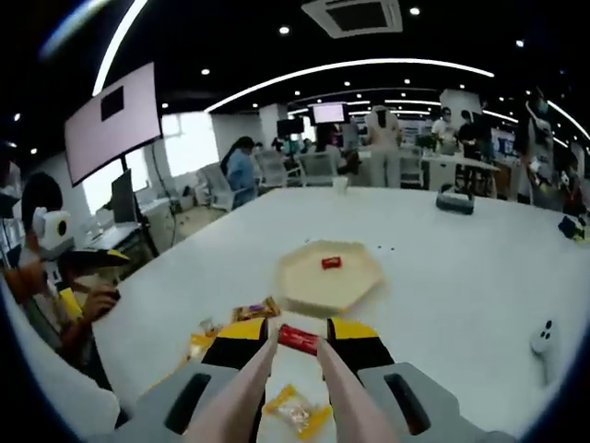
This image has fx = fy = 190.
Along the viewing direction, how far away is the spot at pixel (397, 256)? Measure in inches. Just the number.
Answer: 16.0
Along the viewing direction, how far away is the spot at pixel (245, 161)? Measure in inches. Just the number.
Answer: 73.2
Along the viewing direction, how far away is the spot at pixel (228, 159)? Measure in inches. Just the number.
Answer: 73.8
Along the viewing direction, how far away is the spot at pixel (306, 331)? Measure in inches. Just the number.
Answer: 10.7
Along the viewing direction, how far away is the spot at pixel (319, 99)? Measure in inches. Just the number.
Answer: 215.3
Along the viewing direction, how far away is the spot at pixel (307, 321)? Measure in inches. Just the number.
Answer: 11.5
